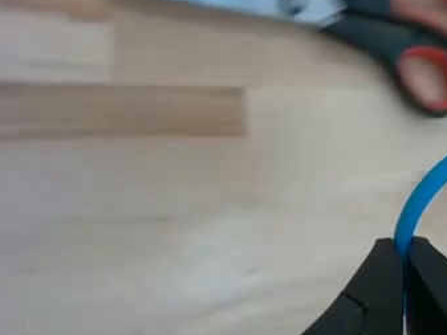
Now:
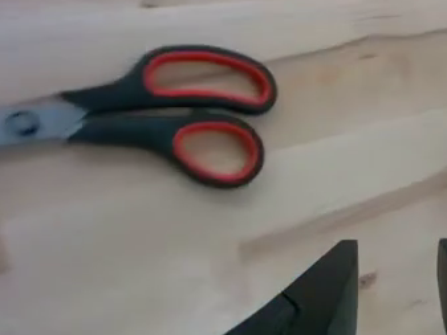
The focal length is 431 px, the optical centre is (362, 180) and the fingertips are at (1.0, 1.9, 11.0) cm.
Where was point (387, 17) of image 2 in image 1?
out of view
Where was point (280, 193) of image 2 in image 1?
out of view
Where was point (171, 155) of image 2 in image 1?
[393, 71]
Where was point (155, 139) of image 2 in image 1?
[384, 52]
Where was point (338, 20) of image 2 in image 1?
out of view
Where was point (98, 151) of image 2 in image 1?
[336, 46]
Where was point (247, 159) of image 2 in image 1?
out of view
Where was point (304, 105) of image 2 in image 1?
out of view
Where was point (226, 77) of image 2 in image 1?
out of view
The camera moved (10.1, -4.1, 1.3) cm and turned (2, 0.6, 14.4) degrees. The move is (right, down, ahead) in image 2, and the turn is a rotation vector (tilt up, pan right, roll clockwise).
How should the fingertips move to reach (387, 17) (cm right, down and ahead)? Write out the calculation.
Match in image 1: out of view, so can't triangulate
Estimated depth ≈ 30.1 cm
Right of the camera = (x − centre x) × depth / focal length = (387 − 362) × 30.1 / 431 = 1.7 cm
Down from the camera = (y − centre y) × depth / focal length = (17 − 180) × 30.1 / 431 = -11.4 cm
Offset = (right, down, depth) − fingertips = (1.7, -11.4, 30.1) − (1.0, 1.9, 11.0) = (0.7, -13.3, 19.1) cm
Between the fingers? no
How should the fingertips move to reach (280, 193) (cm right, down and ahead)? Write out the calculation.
Match in image 1: out of view, so can't triangulate
Estimated depth ≈ 25.5 cm
Right of the camera = (x − centre x) × depth / focal length = (280 − 362) × 25.5 / 431 = -4.9 cm
Down from the camera = (y − centre y) × depth / focal length = (193 − 180) × 25.5 / 431 = 0.8 cm
Offset = (right, down, depth) − fingertips = (-4.9, 0.8, 25.5) − (1.0, 1.9, 11.0) = (-5.9, -1.1, 14.5) cm
Between the fingers? no
